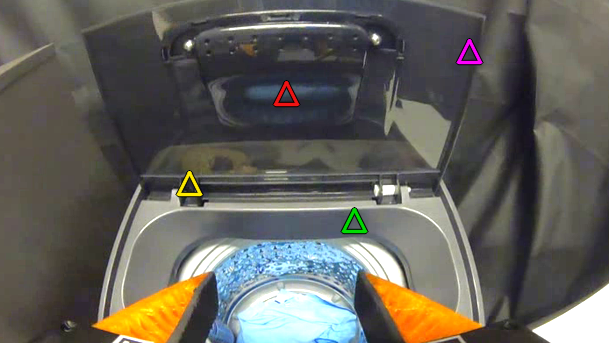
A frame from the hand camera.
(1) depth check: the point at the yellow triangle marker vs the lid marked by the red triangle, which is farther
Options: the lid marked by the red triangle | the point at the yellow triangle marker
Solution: the point at the yellow triangle marker
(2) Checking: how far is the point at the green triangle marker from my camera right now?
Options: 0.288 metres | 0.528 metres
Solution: 0.288 metres
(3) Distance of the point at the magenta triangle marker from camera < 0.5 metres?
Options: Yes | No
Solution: Yes
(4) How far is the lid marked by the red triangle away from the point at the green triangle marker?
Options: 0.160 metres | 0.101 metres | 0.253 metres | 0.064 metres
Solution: 0.160 metres
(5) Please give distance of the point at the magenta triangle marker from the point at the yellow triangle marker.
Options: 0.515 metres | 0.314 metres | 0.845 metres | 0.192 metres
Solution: 0.314 metres
